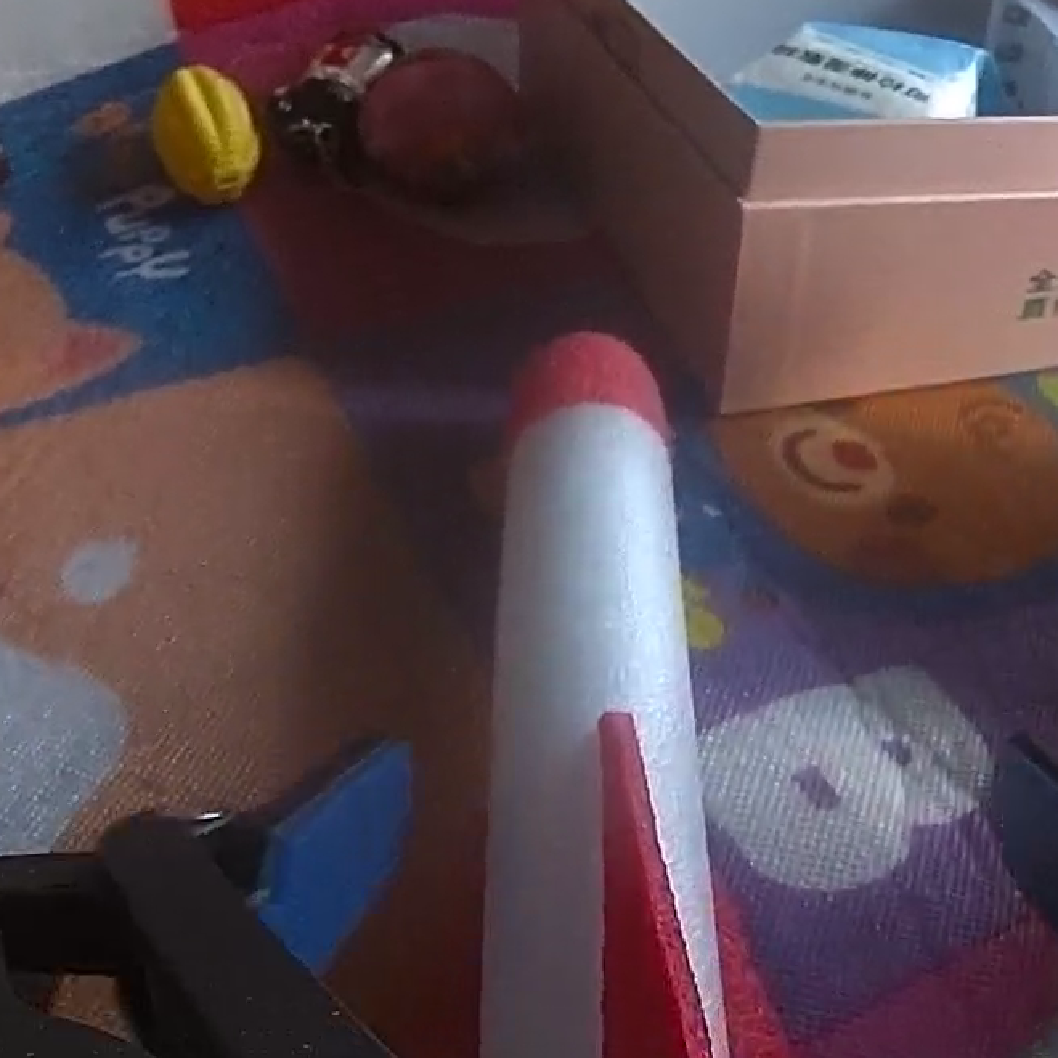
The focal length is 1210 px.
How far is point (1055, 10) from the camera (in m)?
0.377
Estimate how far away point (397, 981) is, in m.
0.150
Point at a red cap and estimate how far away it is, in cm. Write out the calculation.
Position in the image: (583, 365)
Edge pixels: (513, 388), (658, 385)
Apparent span = √((658 - 513)² + (388 - 385)²) = 145 px
Actual span ≈ 2.6 cm
Distance from the camera = focal length · actual span / apparent span = 1210 · 2.6 / 145 = 21.7 cm
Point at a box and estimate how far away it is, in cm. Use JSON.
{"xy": [842, 256], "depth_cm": 24.5}
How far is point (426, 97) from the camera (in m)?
0.326
